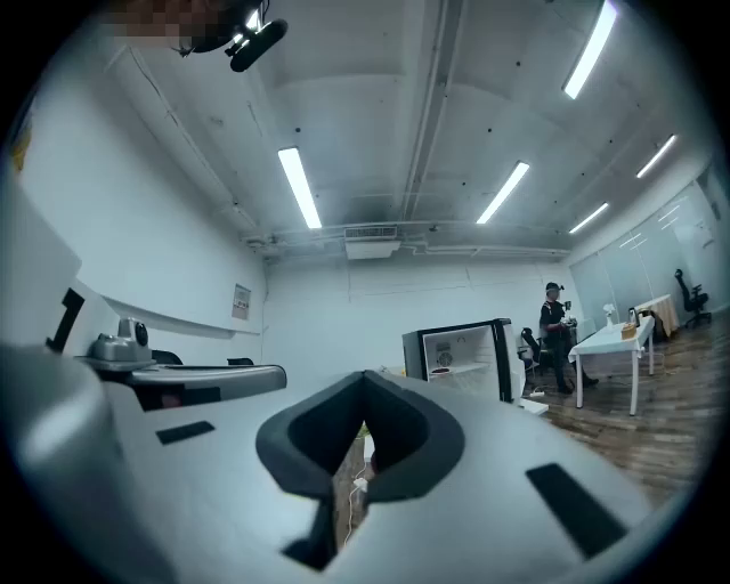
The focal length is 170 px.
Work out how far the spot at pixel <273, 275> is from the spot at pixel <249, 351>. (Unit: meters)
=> The estimated distance from the spot at pixel <249, 351> to the spot at pixel <273, 275> is 1.523 meters.
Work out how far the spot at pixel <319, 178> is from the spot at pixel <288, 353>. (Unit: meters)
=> The estimated distance from the spot at pixel <288, 353> to the spot at pixel <319, 178> is 2.814 meters.
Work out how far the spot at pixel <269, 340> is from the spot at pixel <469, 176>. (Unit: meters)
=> The estimated distance from the spot at pixel <469, 176> to the spot at pixel <269, 340> is 4.431 meters.
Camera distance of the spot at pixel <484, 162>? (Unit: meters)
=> The spot at pixel <484, 162> lies at roughly 1.956 meters from the camera.
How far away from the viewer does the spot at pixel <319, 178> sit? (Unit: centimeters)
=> Looking through the camera, the spot at pixel <319, 178> is about 204.3 centimeters away.
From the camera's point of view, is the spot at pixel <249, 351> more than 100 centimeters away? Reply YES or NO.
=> YES
